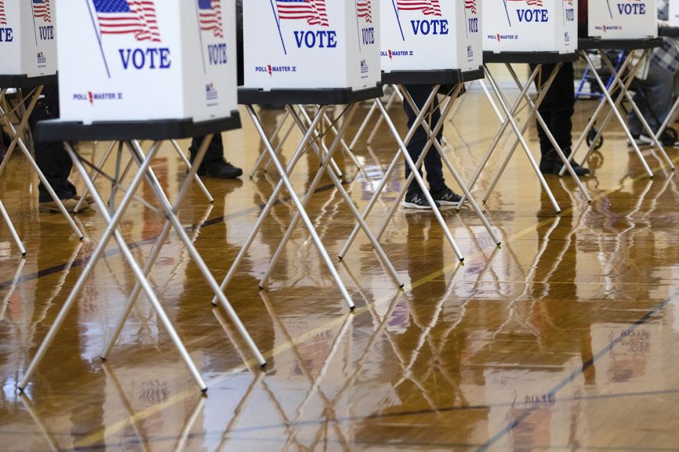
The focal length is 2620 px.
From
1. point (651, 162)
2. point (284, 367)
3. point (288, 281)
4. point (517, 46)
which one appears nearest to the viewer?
point (284, 367)

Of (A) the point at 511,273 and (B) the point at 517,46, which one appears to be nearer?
(A) the point at 511,273

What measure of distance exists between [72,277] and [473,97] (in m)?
22.8

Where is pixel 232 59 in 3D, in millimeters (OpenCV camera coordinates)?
(-370, -577, 9066)

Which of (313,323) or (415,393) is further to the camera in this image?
(313,323)

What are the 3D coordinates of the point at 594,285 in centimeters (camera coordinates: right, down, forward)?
(111, 26, 1142)

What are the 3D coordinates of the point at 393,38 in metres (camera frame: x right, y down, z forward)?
(0.26, -0.90, 12.60)

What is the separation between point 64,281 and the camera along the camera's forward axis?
12130 millimetres

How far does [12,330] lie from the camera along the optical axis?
10.2 metres

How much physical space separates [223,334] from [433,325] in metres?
0.81

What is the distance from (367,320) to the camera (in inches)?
407

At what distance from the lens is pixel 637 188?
1746 centimetres

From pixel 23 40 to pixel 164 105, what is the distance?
547cm

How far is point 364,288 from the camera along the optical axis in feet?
37.9

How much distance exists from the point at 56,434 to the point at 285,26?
10.9ft

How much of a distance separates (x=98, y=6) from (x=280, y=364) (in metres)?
1.47

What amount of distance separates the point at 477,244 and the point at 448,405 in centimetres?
553

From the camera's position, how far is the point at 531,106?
15.7m

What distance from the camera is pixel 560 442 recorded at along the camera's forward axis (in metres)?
7.27

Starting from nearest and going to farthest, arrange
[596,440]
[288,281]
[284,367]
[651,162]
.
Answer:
[596,440] → [284,367] → [288,281] → [651,162]

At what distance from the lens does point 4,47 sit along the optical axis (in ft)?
44.9

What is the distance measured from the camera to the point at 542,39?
15042 mm
